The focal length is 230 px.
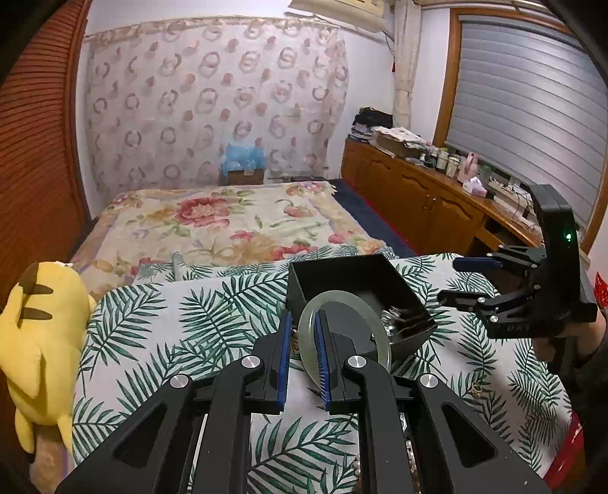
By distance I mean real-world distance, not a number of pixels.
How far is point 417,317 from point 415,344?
0.03 m

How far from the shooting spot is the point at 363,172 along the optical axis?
6.355 feet

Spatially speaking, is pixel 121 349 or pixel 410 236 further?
pixel 410 236

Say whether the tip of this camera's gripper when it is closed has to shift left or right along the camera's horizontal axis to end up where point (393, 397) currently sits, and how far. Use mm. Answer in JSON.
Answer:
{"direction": "right", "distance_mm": 28}

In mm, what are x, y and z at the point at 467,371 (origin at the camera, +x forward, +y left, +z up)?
(220, -210, -144)

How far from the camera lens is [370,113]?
1773mm

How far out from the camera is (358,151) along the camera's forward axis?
1.95 meters

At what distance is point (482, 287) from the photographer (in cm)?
35.9

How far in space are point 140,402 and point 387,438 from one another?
0.23m

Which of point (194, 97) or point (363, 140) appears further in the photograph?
point (363, 140)

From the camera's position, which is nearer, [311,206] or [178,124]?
[311,206]

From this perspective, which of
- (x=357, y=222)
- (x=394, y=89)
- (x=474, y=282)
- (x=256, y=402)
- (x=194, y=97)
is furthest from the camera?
(x=394, y=89)

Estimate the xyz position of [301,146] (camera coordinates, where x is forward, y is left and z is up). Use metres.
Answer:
(1.914, 0.023, 1.003)

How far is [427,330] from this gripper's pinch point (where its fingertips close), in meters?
0.15

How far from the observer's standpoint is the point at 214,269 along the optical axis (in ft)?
2.30

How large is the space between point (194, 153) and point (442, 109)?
210.4cm

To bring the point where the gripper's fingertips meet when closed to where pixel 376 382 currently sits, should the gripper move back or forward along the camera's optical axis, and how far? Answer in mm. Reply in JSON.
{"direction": "back", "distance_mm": 64}

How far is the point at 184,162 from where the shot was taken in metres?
1.64

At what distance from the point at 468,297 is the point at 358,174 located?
79.65 inches

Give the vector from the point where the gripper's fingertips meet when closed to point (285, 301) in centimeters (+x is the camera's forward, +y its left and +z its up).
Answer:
(15.9, 2.2, -1.9)

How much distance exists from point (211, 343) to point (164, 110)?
1.93 m

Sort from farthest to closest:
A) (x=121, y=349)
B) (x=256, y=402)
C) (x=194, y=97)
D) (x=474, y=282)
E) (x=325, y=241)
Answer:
(x=194, y=97) > (x=325, y=241) > (x=474, y=282) > (x=121, y=349) > (x=256, y=402)

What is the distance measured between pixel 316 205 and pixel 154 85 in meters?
1.61

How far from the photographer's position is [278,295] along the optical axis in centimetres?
29.5

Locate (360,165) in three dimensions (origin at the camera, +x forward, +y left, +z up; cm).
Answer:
(196.0, -51.0, 84.9)

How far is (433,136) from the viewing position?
157.6cm

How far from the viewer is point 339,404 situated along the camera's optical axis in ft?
0.21
